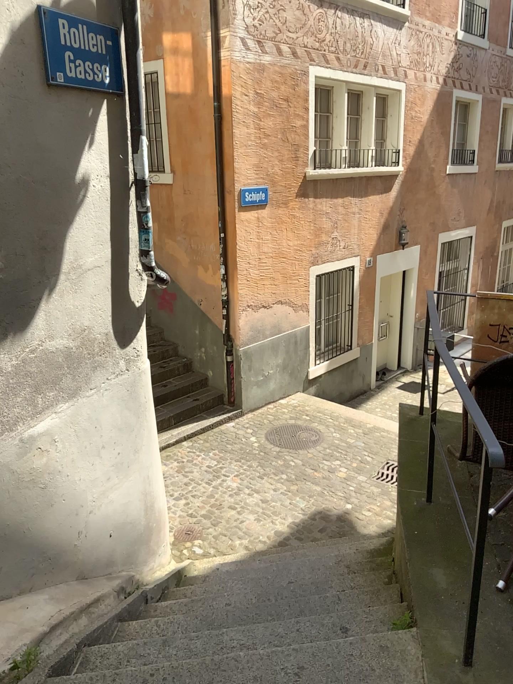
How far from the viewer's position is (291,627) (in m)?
2.48

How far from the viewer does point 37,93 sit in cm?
236

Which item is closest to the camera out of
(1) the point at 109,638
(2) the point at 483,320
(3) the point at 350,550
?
(1) the point at 109,638

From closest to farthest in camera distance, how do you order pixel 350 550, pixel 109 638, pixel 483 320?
pixel 109 638 → pixel 483 320 → pixel 350 550

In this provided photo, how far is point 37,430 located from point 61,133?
4.40 feet

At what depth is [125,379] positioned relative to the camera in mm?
3219

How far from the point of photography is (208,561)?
4.14 meters

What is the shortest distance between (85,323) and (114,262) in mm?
365

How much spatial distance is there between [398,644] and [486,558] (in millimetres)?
630

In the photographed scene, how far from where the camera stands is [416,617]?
2.38m

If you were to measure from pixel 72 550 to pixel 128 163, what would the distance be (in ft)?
6.66

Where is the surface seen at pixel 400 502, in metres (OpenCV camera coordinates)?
(0.76, 0.86, 3.00)

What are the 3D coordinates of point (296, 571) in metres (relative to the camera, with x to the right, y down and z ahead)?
(0.24, 1.45, 3.57)

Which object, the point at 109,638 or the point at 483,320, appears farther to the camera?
the point at 483,320

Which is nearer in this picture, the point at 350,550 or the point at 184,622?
the point at 184,622

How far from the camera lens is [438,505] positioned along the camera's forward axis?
302 centimetres

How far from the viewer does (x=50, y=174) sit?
247cm

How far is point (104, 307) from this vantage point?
2965mm

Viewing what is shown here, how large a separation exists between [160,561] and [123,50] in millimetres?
3037

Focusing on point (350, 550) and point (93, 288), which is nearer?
point (93, 288)

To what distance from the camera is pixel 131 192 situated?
297 cm

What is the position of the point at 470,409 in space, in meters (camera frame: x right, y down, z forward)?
(1.11, 0.36, 2.97)

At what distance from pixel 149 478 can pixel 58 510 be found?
2.57 ft
